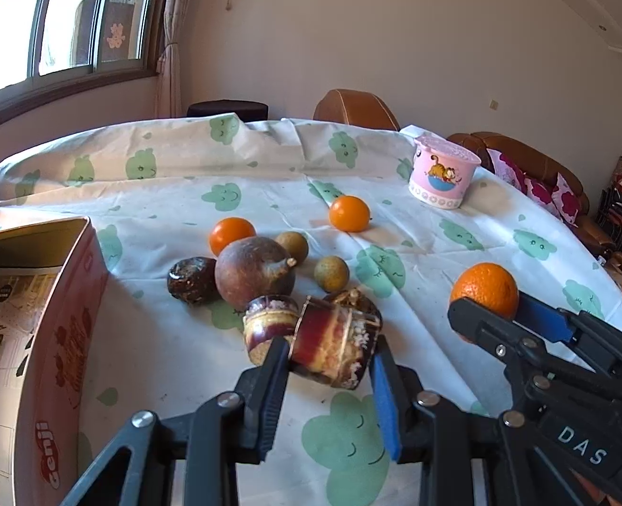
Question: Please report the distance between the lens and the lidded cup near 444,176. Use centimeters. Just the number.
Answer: 35.5

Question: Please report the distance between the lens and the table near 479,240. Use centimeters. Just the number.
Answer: 31.8

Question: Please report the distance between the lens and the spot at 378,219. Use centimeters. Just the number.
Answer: 31.1

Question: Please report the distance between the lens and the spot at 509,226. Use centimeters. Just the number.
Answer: 33.6

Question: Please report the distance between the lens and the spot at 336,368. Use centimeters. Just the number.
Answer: 10.0

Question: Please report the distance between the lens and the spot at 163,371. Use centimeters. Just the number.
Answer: 13.4

